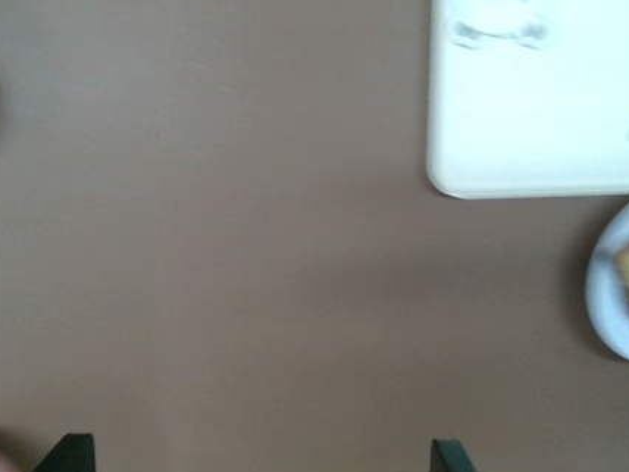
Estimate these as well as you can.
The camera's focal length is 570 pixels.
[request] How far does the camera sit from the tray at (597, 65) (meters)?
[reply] The camera sees the tray at (597, 65) at a depth of 0.617 meters.
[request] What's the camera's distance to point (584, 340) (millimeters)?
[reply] The camera sees point (584, 340) at a depth of 685 millimeters.
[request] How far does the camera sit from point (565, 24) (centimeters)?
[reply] From the viewpoint of this photo, point (565, 24) is 60.3 centimeters away.
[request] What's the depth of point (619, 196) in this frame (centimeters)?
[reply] The distance between the lens and point (619, 196) is 65.3 centimeters.
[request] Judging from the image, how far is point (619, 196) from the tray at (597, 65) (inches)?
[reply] The tray at (597, 65) lies at a distance from point (619, 196) of about 5.8 inches.
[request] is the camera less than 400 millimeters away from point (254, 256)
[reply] no
